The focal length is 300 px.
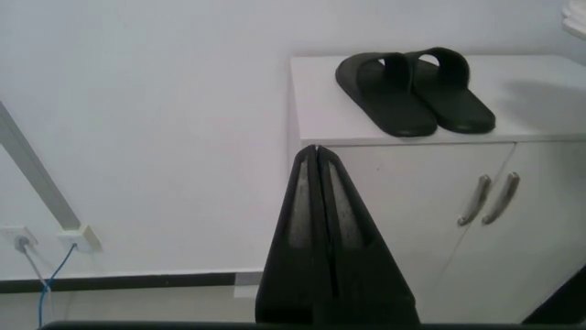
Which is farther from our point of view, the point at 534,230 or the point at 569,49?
the point at 569,49

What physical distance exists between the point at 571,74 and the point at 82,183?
0.961 m

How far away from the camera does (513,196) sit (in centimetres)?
38.9

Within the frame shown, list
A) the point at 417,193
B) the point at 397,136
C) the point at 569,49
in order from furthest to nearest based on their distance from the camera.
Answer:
the point at 569,49 > the point at 417,193 > the point at 397,136

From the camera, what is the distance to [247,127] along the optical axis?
23.55 inches

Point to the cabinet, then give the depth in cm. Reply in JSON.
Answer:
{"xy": [403, 183], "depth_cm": 35.5}

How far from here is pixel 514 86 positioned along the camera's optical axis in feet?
1.443

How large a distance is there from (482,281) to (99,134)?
2.507ft

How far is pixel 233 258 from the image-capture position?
85.1 centimetres

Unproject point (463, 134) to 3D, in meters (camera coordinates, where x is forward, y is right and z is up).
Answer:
(0.324, 0.189, 0.038)

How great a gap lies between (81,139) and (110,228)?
0.259m

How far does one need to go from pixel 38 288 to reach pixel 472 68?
1.213 meters

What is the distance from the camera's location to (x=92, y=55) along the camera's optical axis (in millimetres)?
501

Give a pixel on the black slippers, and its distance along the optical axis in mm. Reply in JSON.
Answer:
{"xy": [414, 84], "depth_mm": 384}

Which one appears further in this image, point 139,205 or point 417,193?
point 139,205

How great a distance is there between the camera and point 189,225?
0.754 meters

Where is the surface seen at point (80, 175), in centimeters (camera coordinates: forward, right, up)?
(64.1, -45.2, -1.5)

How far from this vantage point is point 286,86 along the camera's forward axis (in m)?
0.551

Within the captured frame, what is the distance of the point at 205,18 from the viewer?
1.580ft
